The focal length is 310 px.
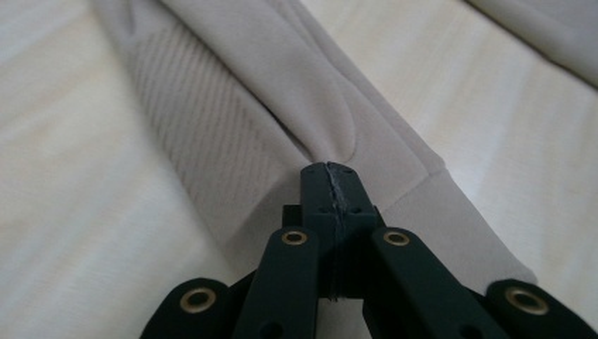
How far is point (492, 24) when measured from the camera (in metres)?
0.171

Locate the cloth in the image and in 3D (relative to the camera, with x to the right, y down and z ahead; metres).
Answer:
(282, 106), at (-0.006, -0.023, 0.112)

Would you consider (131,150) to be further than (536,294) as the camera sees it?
Yes

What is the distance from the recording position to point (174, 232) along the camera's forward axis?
0.352 feet

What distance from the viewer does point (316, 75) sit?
11.9cm

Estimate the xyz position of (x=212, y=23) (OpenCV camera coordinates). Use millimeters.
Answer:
(-34, -58, 120)

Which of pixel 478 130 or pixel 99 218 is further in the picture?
pixel 478 130

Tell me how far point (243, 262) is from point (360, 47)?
11.6 cm

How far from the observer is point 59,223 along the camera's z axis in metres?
0.102

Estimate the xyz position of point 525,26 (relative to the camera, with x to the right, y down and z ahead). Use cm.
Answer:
(12.9, -8.2, 17.3)

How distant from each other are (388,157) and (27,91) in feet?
0.457

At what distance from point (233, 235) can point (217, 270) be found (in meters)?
0.012

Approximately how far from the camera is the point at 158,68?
0.110m

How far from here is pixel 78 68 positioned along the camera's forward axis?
12.3 cm

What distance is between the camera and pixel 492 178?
0.441 ft

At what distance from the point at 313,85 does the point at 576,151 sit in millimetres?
133

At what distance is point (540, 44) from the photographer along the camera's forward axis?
0.169 metres

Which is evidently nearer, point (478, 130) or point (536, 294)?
point (536, 294)
